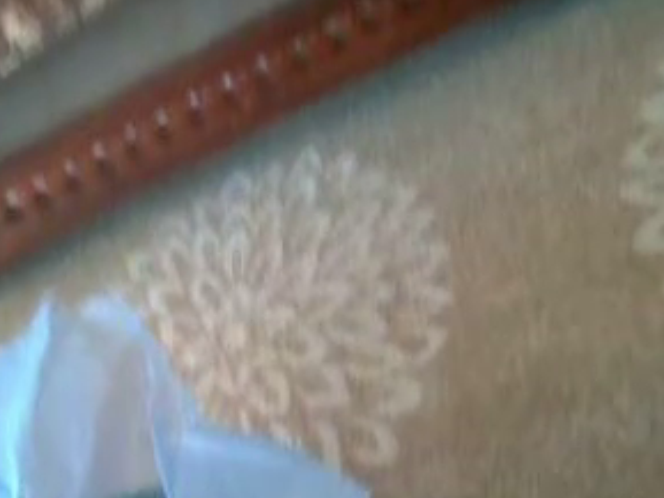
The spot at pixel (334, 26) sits 78cm from the camera.
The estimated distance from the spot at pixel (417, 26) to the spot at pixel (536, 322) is 27cm.
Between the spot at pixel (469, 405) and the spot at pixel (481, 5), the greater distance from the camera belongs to the spot at pixel (481, 5).
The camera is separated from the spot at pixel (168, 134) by 82cm.
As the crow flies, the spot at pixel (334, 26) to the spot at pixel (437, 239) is 19cm.
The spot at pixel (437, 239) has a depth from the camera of 74cm.
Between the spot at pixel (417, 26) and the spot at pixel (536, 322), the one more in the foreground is the spot at pixel (536, 322).
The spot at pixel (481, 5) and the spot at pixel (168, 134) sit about 34cm from each other.
